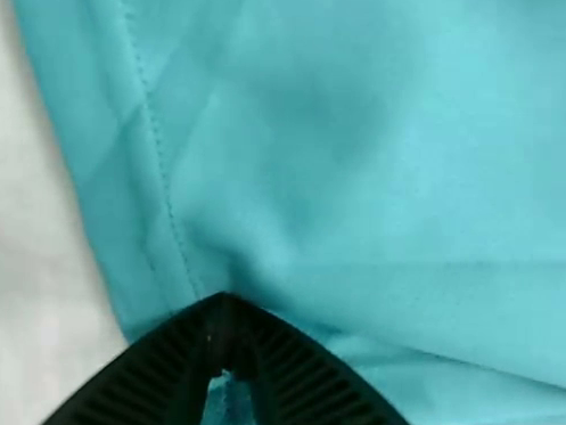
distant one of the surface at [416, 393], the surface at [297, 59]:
The surface at [416, 393]
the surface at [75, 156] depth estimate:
106 millimetres
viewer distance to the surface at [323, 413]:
85 millimetres
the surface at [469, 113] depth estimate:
109 millimetres
